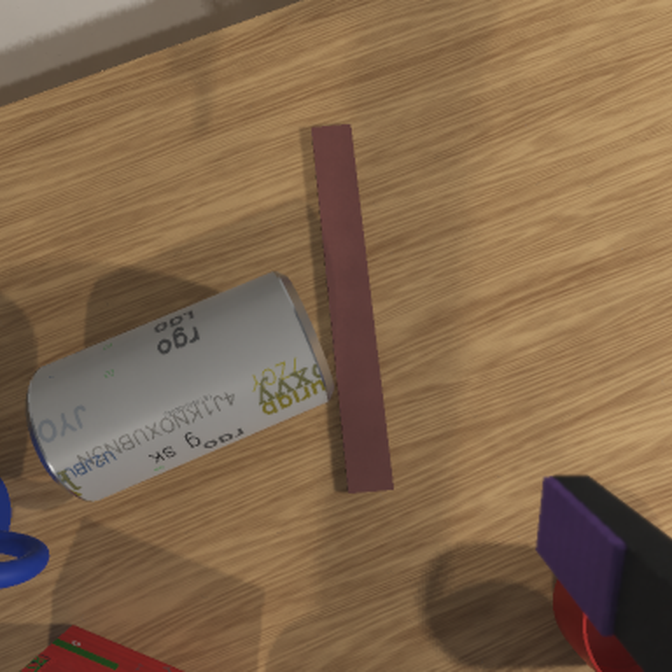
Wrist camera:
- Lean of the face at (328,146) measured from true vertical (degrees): 90
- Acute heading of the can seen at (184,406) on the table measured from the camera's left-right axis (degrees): 24
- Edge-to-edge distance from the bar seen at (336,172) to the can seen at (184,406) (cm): 1.0
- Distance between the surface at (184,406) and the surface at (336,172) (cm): 16.2
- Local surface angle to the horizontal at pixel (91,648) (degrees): 90
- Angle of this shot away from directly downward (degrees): 11
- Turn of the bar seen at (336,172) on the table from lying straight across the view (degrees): 84
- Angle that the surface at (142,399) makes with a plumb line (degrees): 82
